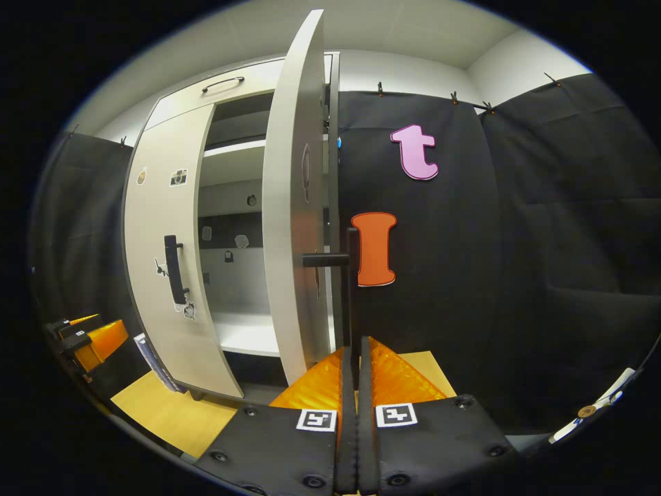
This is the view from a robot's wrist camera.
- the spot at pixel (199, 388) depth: 266 millimeters
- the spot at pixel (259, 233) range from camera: 697 millimeters
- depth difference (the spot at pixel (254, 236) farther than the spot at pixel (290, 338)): 574 millimeters
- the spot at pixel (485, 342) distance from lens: 776 millimeters
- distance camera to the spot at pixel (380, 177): 737 millimeters
